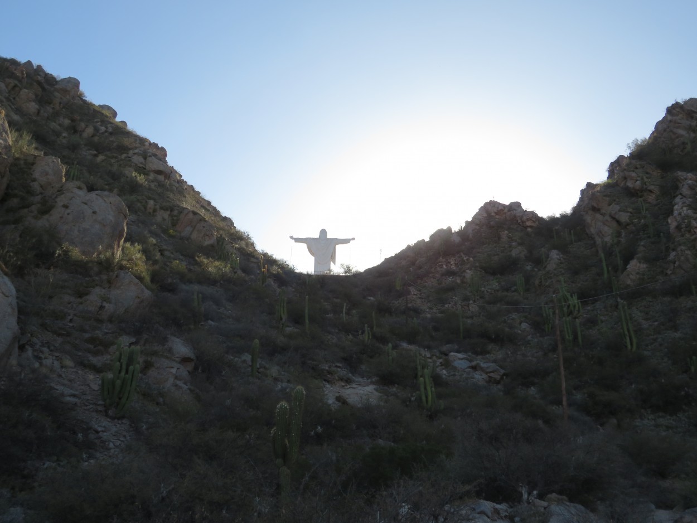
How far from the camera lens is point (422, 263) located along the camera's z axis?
3259 centimetres

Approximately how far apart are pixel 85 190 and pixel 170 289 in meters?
3.86

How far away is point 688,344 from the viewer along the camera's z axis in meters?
16.5

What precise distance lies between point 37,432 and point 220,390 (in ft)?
15.2

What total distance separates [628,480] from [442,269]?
22.9 m

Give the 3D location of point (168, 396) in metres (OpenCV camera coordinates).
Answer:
(-3.39, 2.54, 10.07)

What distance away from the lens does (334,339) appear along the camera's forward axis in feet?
65.5

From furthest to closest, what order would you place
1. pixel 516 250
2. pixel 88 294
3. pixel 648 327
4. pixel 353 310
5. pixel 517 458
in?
pixel 516 250
pixel 353 310
pixel 648 327
pixel 88 294
pixel 517 458

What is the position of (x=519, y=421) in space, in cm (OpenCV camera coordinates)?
(330, 309, 1030)

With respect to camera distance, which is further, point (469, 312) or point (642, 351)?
point (469, 312)

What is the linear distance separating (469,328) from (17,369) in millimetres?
17981

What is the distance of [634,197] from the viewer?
2631cm

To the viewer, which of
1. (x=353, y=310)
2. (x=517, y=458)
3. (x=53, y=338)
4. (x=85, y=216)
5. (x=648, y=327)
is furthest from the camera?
(x=353, y=310)

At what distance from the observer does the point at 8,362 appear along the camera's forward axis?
27.2ft

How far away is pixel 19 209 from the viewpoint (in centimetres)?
1423

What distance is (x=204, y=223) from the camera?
990 inches

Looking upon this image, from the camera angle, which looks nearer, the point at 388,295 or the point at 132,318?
the point at 132,318

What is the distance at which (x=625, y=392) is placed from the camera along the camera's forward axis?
609 inches

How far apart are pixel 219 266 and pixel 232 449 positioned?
50.1ft

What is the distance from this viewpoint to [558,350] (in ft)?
48.9

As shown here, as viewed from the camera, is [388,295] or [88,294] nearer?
[88,294]

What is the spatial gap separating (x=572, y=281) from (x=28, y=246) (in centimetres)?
2165

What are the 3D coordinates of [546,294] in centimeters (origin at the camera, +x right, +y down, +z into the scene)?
(928, 153, 2505)
